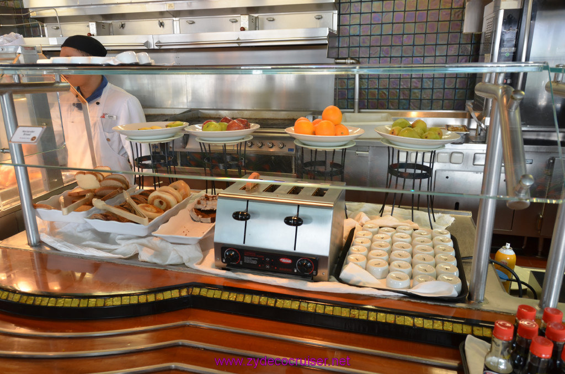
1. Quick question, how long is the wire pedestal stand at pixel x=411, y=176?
I'd put the wire pedestal stand at pixel x=411, y=176 at 22 cm.
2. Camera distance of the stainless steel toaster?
Roughly 153 cm from the viewpoint.
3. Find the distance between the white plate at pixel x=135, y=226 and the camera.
Roughly 170 cm.
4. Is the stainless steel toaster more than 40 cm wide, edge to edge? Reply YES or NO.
NO
